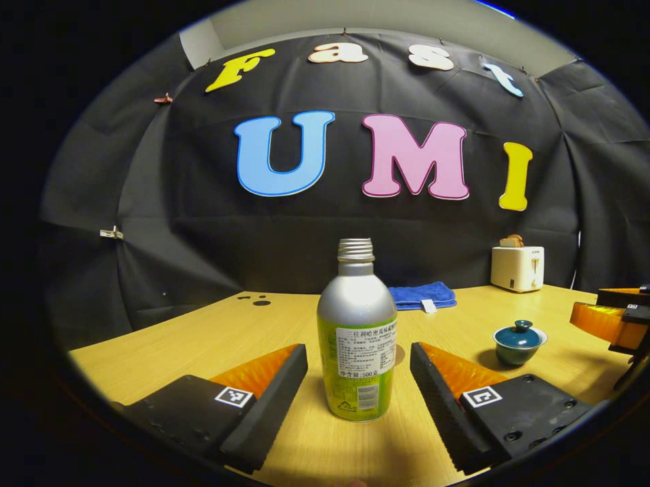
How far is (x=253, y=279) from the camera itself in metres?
0.70

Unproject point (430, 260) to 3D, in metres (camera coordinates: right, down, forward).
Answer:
(0.338, 0.064, 0.636)

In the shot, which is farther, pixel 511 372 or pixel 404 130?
pixel 404 130

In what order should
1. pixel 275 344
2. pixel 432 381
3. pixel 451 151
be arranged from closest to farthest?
pixel 432 381 < pixel 275 344 < pixel 451 151

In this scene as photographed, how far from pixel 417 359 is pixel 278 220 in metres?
0.59

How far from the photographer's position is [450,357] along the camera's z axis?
101 mm

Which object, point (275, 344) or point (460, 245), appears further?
point (460, 245)

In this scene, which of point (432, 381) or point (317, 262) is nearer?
point (432, 381)

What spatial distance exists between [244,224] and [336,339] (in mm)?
584

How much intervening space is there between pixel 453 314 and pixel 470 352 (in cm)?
21.1

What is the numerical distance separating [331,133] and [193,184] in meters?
0.49

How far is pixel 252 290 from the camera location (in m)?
0.71

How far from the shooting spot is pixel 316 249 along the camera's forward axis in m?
0.66

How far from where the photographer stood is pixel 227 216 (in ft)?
2.12

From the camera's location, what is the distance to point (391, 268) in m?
0.65

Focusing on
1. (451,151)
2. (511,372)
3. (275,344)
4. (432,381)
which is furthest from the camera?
(451,151)

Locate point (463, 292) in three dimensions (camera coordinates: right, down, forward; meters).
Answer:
(0.463, 0.192, 0.605)

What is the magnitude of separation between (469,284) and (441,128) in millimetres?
637

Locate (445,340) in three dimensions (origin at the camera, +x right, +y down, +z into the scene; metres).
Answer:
(0.199, 0.191, 0.293)

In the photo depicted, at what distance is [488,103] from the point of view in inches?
18.86

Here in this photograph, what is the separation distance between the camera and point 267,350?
0.31m

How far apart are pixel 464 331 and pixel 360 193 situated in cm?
48.9

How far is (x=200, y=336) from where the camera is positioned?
339 mm
